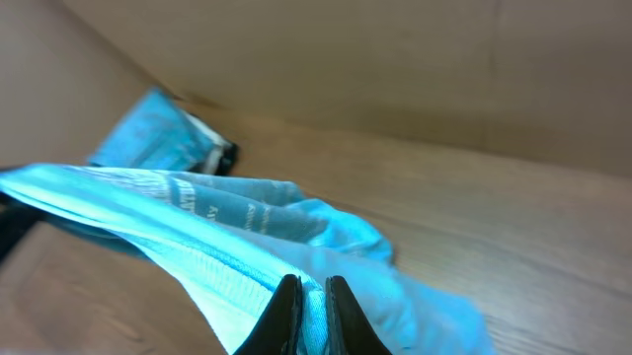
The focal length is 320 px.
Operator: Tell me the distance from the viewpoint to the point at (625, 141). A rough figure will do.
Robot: 401mm.
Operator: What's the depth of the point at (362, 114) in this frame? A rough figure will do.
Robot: 603mm.
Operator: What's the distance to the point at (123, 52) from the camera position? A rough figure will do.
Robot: 878mm.
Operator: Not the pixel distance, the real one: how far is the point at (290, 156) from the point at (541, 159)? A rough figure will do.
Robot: 454mm.
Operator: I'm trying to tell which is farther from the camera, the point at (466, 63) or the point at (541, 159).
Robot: The point at (541, 159).
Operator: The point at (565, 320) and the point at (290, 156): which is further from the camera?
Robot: The point at (290, 156).
